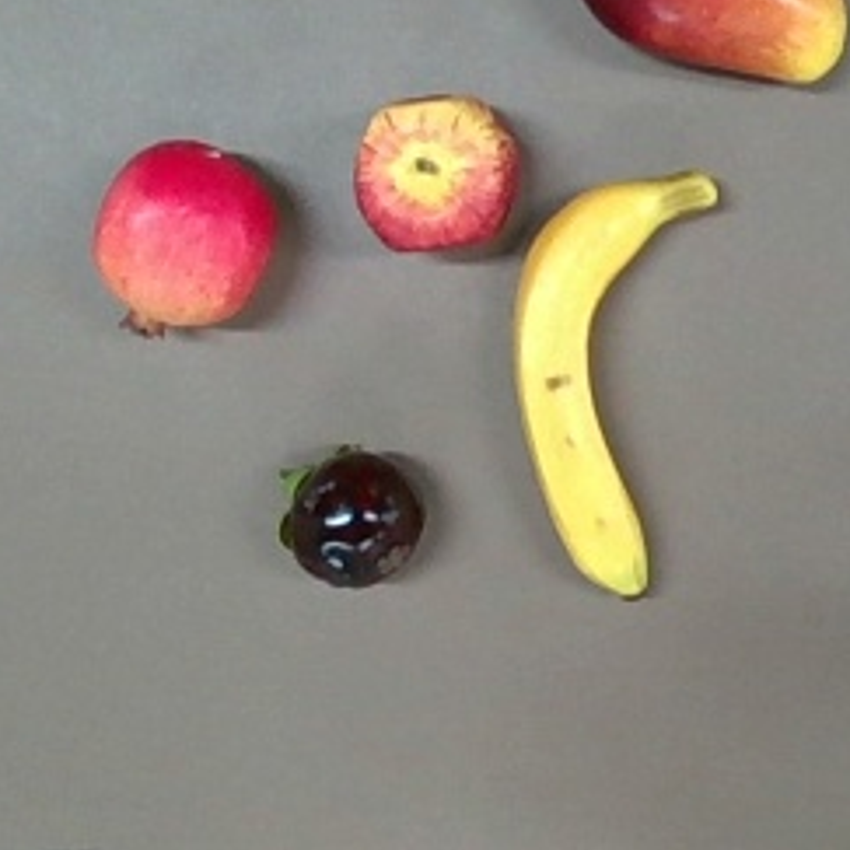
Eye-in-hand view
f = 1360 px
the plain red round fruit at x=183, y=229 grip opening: 2.9 in
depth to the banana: 23.1 in
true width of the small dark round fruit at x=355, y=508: 2.4 in
